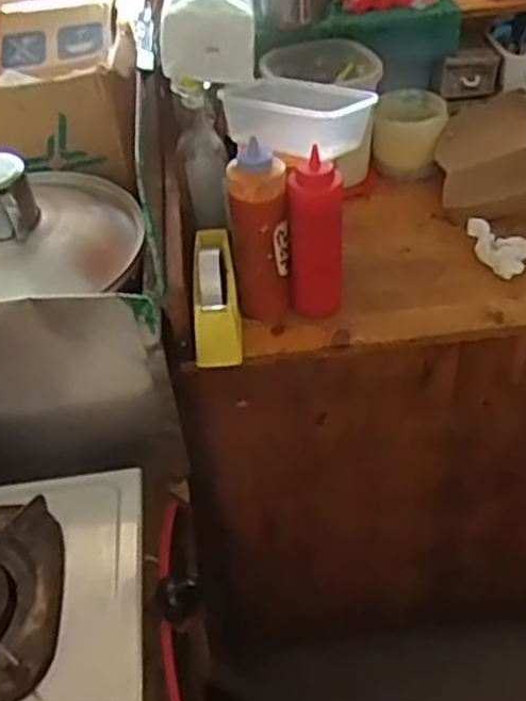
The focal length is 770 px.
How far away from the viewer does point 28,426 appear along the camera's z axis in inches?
35.31

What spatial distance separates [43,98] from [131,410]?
0.44 meters

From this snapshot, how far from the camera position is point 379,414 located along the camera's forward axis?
1.05 metres

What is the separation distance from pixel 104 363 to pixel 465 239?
21.47 inches

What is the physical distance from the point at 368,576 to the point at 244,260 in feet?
1.91

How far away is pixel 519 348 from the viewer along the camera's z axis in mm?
985

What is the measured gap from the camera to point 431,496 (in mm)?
1156

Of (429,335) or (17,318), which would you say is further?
(429,335)

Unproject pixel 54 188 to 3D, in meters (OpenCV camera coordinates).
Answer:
(-0.271, -0.211, 0.990)

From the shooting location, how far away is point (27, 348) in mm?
816

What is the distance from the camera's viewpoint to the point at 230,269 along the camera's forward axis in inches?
37.93

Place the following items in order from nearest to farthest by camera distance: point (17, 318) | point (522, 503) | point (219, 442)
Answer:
point (17, 318), point (219, 442), point (522, 503)

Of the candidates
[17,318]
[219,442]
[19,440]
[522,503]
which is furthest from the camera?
[522,503]

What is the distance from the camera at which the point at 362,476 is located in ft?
3.69

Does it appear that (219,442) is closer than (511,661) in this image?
Yes

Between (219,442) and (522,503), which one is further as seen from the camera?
(522,503)

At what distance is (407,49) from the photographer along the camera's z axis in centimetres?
121.0

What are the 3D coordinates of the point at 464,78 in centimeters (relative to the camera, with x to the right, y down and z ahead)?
(31.5, -42.5, 120.8)

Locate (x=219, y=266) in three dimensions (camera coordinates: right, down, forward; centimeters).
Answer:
(-5.2, -10.1, 93.2)

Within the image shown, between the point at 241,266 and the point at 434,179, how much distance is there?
40.1 centimetres

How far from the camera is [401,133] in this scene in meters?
1.19

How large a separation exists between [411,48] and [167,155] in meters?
0.44

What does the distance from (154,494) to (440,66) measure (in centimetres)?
83.3
